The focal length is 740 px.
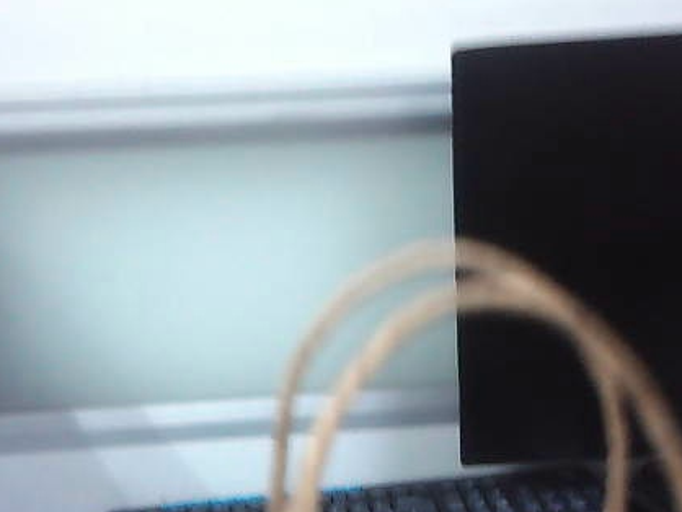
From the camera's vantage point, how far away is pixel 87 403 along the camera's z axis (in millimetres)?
693

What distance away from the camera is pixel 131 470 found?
2.214 ft

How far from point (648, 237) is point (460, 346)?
159 mm

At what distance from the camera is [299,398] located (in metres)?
0.691

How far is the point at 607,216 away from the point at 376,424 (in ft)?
0.913

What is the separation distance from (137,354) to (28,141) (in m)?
0.210

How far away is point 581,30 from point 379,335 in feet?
1.042

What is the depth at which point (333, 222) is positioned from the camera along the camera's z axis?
0.666 m

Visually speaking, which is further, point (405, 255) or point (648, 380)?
point (405, 255)

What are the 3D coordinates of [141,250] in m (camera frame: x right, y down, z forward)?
(-0.180, -0.005, 0.666)

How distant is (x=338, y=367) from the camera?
2.268ft

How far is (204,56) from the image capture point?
64.5 cm

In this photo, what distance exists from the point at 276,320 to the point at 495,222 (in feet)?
0.768

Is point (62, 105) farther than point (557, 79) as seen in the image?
Yes

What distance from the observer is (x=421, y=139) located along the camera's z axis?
2.152ft

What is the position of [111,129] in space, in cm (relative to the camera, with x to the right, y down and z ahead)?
(-19.4, -10.6, 63.3)

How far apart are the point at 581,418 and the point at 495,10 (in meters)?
0.348

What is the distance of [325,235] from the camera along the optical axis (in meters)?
0.668

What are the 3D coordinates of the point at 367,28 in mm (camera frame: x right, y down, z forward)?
(23, -194, 645)

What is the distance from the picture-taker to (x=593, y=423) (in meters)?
0.580
